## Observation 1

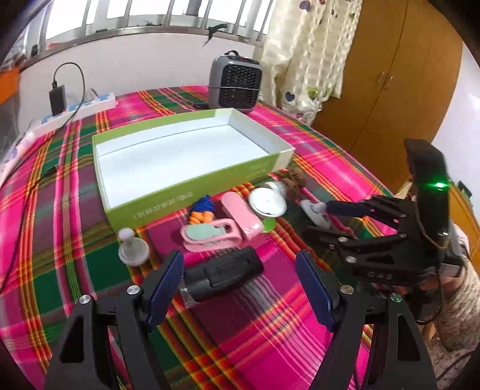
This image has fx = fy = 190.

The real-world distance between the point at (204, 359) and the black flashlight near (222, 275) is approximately 0.066 m.
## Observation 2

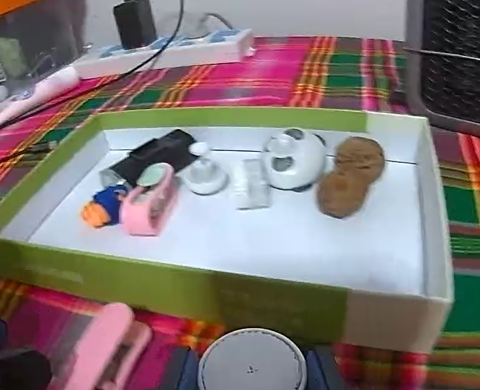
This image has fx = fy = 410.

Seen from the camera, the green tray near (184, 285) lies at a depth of 0.156 m.
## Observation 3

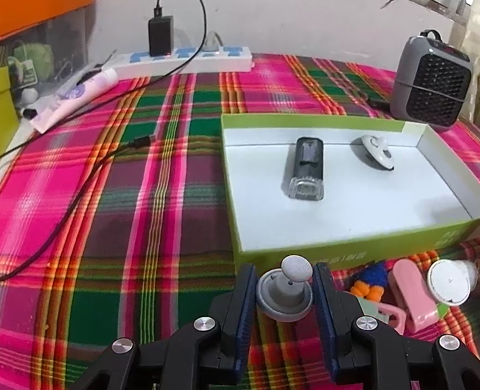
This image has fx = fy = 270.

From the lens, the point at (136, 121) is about 0.295 m away.
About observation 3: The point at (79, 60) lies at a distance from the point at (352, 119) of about 0.533 m.
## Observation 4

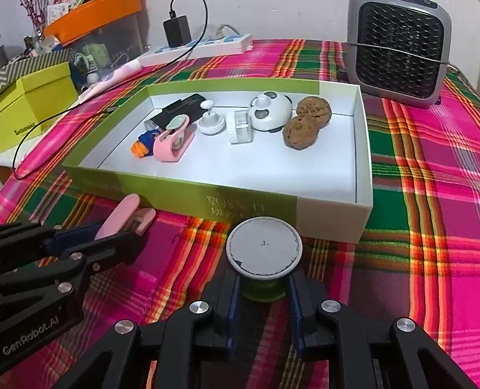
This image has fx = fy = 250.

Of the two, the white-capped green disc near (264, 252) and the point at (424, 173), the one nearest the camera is the white-capped green disc near (264, 252).
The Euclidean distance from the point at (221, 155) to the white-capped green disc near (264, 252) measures 0.115 m.
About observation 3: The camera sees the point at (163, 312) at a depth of 0.149 m.
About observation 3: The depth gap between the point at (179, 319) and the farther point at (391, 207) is 0.064 m.
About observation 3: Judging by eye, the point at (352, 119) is 0.251 m from the camera.
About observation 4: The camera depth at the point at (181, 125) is 0.208 m.
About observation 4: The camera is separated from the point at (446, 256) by 0.110 m.
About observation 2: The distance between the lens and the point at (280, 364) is 0.112 m.
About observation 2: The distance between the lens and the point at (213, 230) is 0.221 m.
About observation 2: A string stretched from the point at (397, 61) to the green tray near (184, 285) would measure 0.389 m.
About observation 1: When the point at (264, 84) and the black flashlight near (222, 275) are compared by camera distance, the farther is the point at (264, 84).
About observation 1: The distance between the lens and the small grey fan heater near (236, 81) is 0.311 m.
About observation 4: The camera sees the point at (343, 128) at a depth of 0.201 m.
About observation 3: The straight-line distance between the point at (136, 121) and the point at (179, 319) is 0.232 m.
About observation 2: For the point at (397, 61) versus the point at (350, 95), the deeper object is the point at (397, 61).
